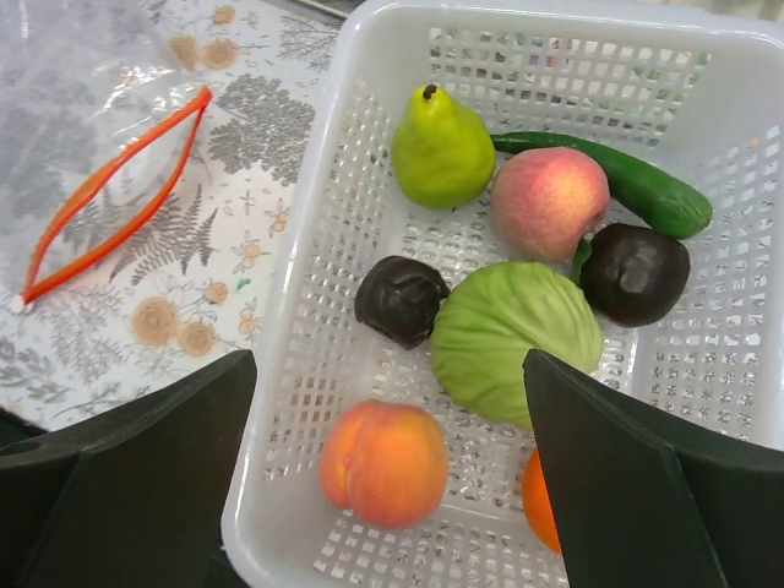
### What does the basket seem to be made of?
White plastic

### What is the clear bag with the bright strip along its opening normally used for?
It is normally used for holding and storing things.

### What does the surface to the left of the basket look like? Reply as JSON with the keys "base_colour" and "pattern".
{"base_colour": "white", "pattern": "plants and flowers"}

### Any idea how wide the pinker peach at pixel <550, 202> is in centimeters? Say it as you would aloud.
Seven centimetres.

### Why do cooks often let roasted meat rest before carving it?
Resting helps the meat keep more of its juices when it is cut.

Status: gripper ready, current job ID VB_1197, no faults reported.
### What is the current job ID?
The current job ID is VB_1197.

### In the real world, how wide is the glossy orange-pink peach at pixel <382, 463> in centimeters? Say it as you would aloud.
Seven centimetres.

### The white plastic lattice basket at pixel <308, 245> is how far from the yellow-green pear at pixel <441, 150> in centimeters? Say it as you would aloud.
Ten centimetres.

